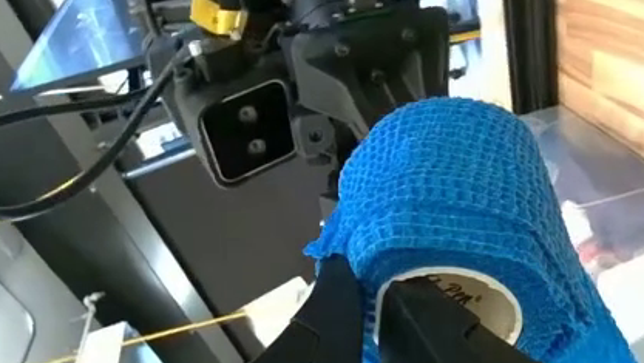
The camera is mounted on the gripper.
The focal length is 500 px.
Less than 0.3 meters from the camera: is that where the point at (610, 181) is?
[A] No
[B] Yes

[A] No

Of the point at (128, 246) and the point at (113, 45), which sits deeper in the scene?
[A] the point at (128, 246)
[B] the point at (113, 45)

[A] the point at (128, 246)

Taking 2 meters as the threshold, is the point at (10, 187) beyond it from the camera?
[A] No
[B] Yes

[B] Yes

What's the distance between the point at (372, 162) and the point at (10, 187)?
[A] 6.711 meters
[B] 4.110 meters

[B] 4.110 meters

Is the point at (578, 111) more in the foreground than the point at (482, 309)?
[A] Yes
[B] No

[B] No

